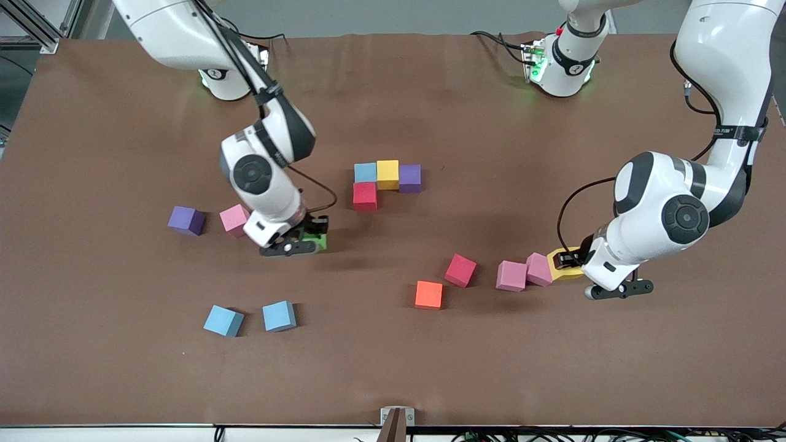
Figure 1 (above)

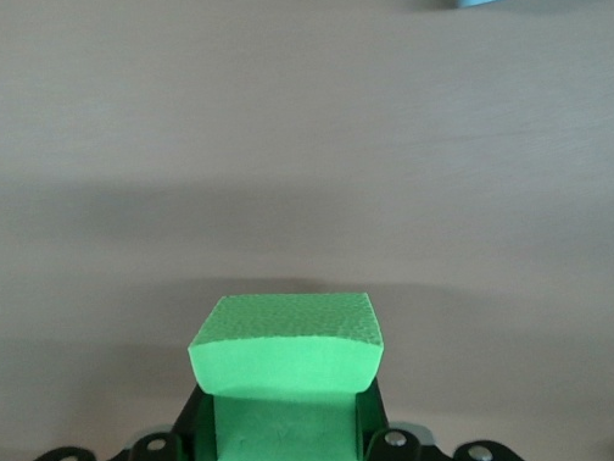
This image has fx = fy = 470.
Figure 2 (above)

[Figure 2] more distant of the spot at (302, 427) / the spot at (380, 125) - The spot at (380, 125)
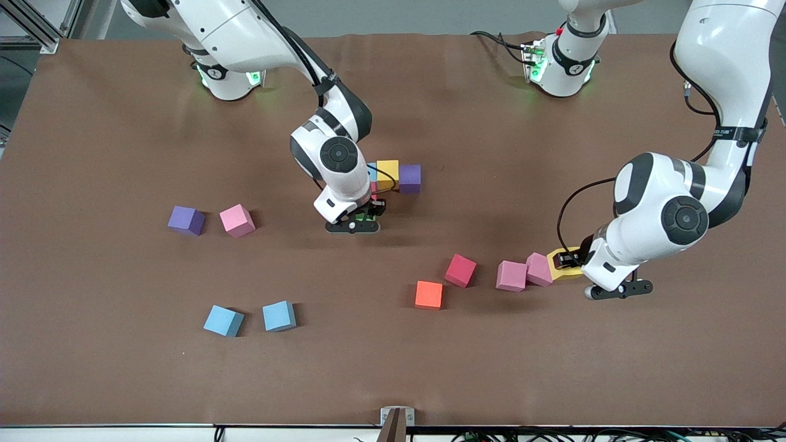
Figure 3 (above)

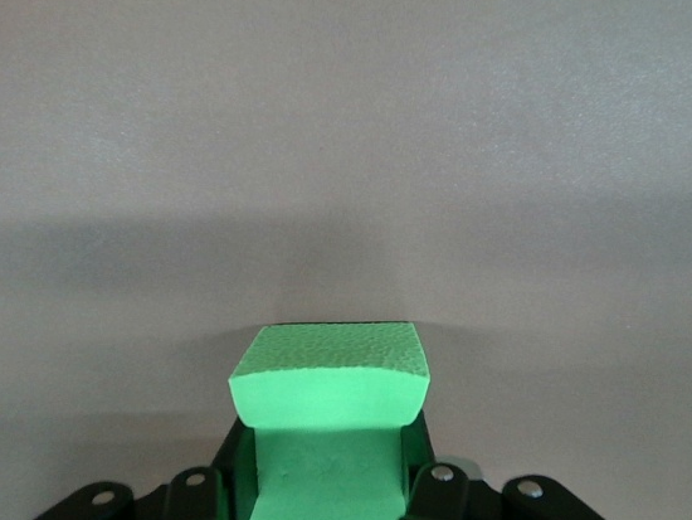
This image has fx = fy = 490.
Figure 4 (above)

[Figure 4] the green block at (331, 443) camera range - 13.8cm
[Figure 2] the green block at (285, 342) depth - 13.1cm
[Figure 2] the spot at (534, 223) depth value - 23.5cm
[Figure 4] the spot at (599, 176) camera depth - 18.7cm
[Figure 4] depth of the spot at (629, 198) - 18.7cm
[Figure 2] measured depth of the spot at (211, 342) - 13.2cm
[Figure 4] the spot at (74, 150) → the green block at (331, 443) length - 15.4cm
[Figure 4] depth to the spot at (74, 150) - 19.7cm
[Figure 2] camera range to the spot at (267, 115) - 23.7cm
